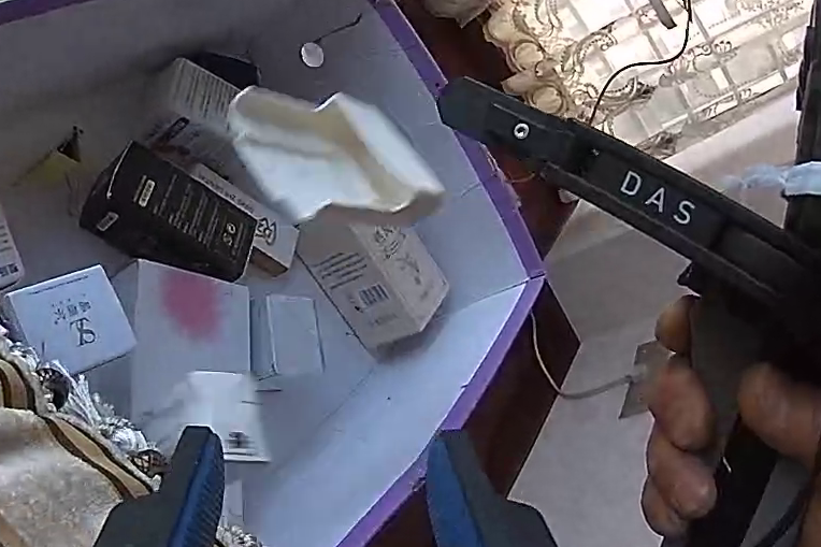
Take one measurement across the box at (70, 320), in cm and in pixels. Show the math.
Real size ≈ 3.4 cm
Edges: (53, 279), (90, 368)
Size in the image = √((90 − 53)² + (368 − 279)²) = 96 px
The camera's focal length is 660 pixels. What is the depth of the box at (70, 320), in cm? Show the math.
Depth = focal length × real size ÷ size in the image = 660 × 3.4 ÷ 96 = 23.4 cm
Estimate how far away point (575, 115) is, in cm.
163.1
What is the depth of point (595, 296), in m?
1.55
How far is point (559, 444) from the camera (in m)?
1.27
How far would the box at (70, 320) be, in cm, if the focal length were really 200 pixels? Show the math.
Depth = focal length × real size ÷ size in the image = 200 × 3.4 ÷ 96 = 7.1 cm
